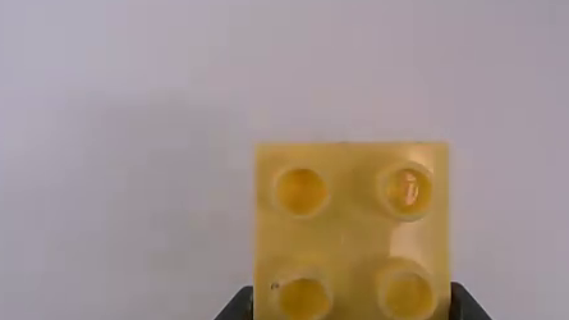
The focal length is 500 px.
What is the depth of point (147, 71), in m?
0.153
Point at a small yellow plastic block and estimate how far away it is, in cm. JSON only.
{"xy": [352, 275], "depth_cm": 7.9}
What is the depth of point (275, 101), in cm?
15.2
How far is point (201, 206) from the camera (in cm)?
14.9
